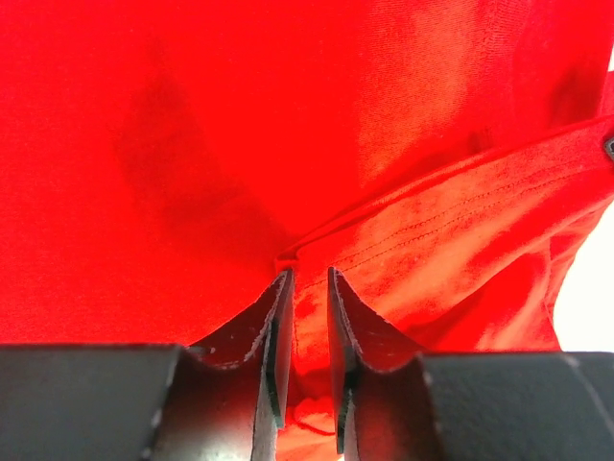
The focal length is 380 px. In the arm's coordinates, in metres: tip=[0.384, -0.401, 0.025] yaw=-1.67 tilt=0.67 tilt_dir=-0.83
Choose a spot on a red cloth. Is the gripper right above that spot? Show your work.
Red cloth: pixel (408, 144)
Where the gripper would land: (301, 272)
Gap right in the picture ≈ 0.050 m
Gap up in the picture ≈ 0.047 m
Picture right, in the arm's axes = (cos(yaw), sin(yaw)) = (cos(-1.67), sin(-1.67)) = (-0.099, -0.995)
Picture up, in the arm's axes = (-sin(yaw), cos(yaw)) = (0.995, -0.099)
Move = gap right × picture right + gap up × picture up = 0.050 × (-0.099, -0.995) + 0.047 × (0.995, -0.099) = (0.042, -0.054) m
Target = tip + move = (0.384, -0.401) + (0.042, -0.054) = (0.426, -0.455) m
Length of the move = √(0.042² + (-0.054)²) = 0.068 m
Lined up (within 0.02 m)? 0.068 ≥ 0.02, so no
